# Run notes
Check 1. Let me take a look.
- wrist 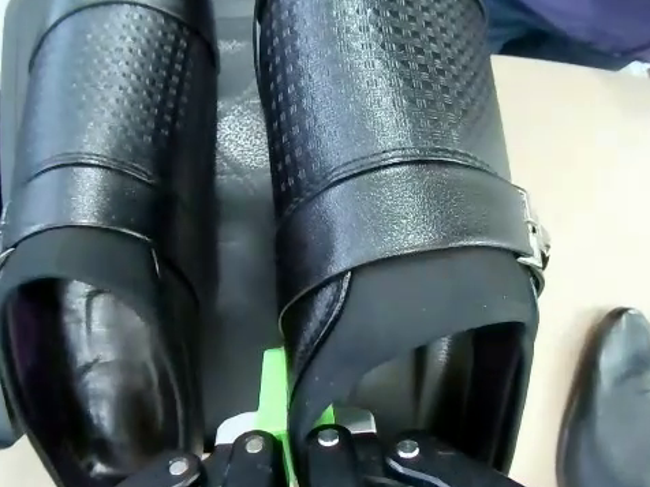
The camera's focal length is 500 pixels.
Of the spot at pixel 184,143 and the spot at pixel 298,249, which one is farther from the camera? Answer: The farther one is the spot at pixel 184,143.
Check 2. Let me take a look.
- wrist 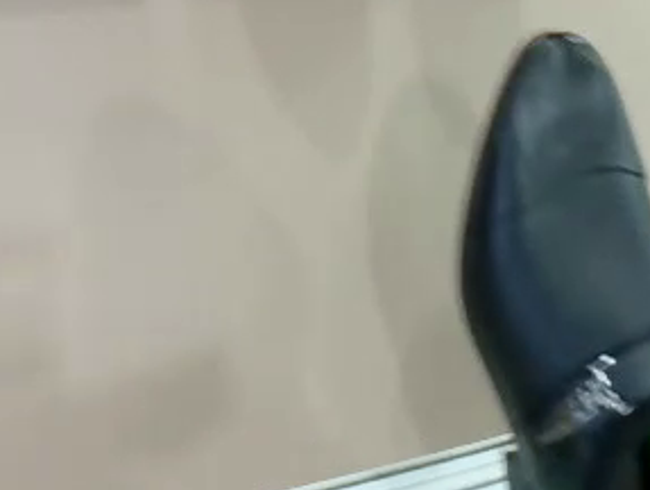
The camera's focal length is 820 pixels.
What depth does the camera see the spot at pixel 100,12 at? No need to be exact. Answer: About 43 centimetres from the camera.
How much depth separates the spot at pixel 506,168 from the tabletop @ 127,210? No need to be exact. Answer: Around 8 centimetres deeper.
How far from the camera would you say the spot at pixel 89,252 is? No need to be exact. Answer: Depth: 43 centimetres.
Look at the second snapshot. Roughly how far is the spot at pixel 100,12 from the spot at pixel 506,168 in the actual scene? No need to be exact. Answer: About 24 centimetres, straight-line.
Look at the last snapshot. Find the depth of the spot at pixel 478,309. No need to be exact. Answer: 36 centimetres or so.
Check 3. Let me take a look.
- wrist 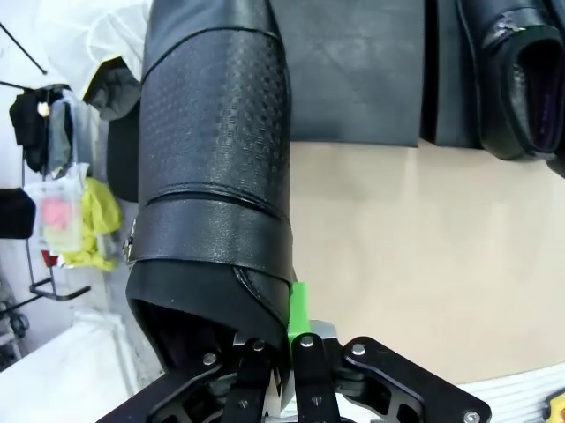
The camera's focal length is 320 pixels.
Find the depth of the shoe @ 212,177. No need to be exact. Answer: It's 11 centimetres away.
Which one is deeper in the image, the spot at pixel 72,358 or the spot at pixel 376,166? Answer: The spot at pixel 72,358 lies farther out.
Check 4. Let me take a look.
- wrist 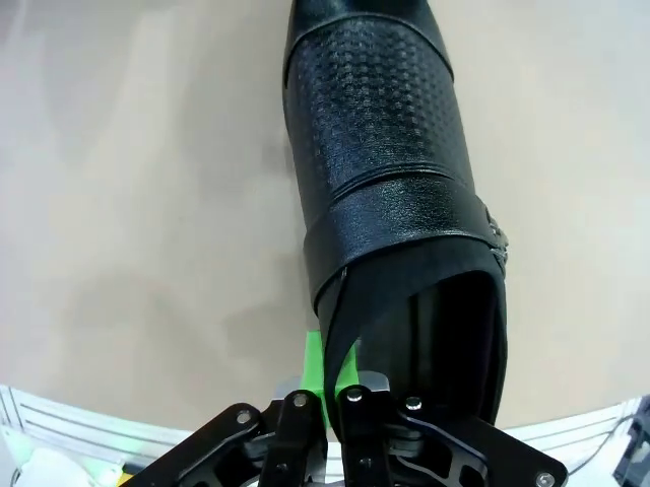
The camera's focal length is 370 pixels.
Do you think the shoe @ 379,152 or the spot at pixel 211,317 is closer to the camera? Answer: the shoe @ 379,152
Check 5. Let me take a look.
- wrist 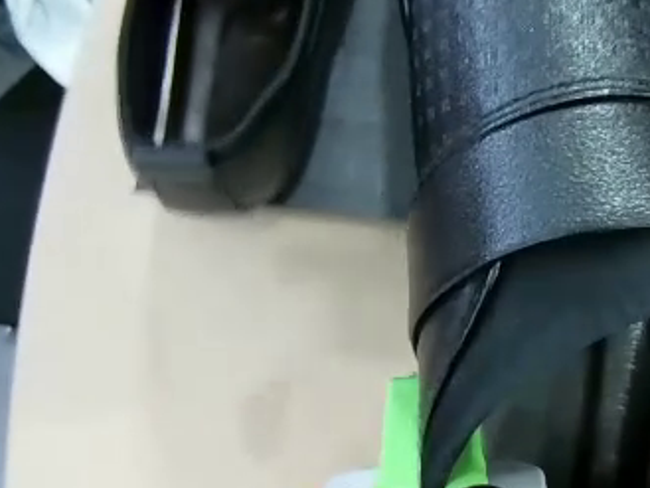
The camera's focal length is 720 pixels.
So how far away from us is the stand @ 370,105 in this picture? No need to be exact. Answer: 31 centimetres.
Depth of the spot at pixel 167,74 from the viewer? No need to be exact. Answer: Close to 27 centimetres.
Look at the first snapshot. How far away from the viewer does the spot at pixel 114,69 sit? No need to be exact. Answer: Its depth is about 16 centimetres.
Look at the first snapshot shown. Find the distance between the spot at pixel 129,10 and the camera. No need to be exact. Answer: Looks like 16 centimetres.
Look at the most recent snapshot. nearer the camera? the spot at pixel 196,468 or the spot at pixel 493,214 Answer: Closer: the spot at pixel 493,214
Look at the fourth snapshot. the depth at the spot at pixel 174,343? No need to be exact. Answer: 22 centimetres.
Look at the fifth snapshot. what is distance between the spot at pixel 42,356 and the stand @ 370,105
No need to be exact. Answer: ~24 centimetres
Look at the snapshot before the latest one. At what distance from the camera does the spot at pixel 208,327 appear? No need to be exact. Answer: I'd estimate 22 centimetres.
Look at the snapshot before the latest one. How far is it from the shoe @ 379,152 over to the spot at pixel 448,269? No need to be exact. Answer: That's roughly 5 centimetres.
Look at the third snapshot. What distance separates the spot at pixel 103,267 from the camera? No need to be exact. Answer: The camera is 129 centimetres from the spot at pixel 103,267.
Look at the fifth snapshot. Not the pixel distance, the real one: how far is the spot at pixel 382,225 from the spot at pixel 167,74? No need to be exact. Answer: 15 centimetres or so.
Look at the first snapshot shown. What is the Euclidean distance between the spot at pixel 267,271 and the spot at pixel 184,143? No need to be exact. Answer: I'd say 8 centimetres.
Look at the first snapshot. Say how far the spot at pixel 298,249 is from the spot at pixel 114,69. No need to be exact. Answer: About 11 centimetres, straight-line.
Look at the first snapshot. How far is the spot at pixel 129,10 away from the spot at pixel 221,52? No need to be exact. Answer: I'd say 6 centimetres.
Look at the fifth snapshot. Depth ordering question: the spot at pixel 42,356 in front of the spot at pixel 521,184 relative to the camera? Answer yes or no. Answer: No.
